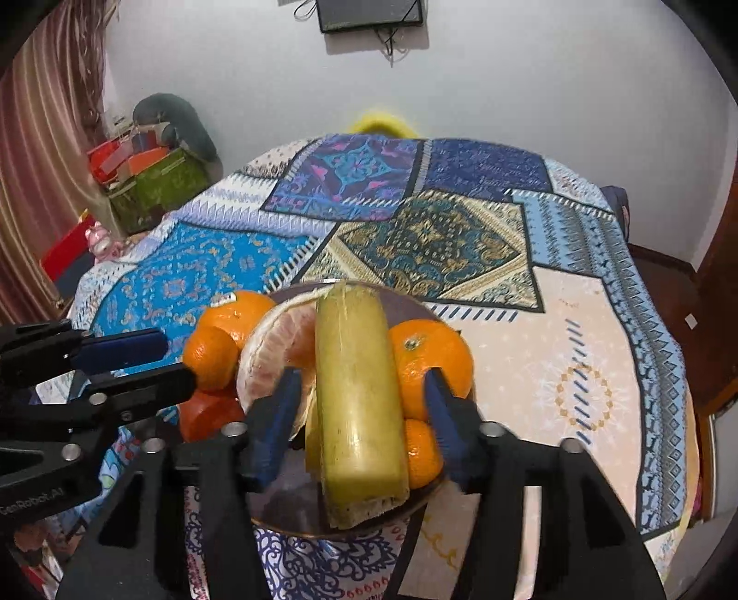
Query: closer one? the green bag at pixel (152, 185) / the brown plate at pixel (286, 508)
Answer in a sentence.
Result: Measured from the camera, the closer of the green bag at pixel (152, 185) and the brown plate at pixel (286, 508) is the brown plate.
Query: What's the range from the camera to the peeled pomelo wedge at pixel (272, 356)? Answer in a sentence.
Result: The z-distance from the camera to the peeled pomelo wedge at pixel (272, 356) is 13.8 cm.
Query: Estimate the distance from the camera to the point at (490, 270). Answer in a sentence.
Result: Relative to the camera, the point at (490, 270) sits at a depth of 26.0 cm.
